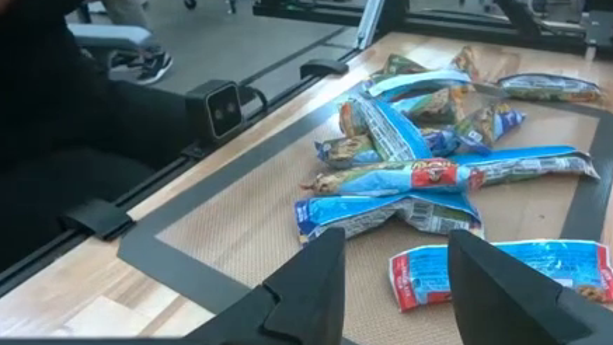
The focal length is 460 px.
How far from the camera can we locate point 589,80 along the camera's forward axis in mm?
528

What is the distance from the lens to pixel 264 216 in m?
0.344

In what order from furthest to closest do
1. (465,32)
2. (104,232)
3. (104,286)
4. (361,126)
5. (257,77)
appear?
(257,77) > (465,32) > (361,126) > (104,232) > (104,286)

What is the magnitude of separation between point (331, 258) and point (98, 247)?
0.934ft

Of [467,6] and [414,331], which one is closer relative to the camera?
[414,331]

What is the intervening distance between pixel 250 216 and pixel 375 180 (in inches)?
3.87

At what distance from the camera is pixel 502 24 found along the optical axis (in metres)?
0.677

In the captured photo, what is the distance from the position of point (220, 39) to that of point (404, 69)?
2.821 metres

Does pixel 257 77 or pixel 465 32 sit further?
pixel 257 77

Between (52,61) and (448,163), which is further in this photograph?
(52,61)

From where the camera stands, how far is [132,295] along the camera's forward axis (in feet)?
0.946

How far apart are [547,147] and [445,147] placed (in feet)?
0.278

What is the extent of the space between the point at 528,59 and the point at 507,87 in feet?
0.478

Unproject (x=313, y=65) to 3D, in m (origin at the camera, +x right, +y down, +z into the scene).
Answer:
(0.011, -0.142, 0.600)

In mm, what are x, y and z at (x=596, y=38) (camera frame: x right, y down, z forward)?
(411, -190, 596)

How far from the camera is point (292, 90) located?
1.797 ft

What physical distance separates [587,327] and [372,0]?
70.1 cm

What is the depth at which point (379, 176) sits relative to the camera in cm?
31.4

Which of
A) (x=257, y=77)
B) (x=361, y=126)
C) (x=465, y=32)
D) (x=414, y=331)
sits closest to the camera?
(x=414, y=331)

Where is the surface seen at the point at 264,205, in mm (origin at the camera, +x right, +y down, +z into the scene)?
(-31, 25, 356)

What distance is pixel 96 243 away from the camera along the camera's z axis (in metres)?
0.333

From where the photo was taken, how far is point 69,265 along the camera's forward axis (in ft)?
1.036

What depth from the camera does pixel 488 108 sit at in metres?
0.405
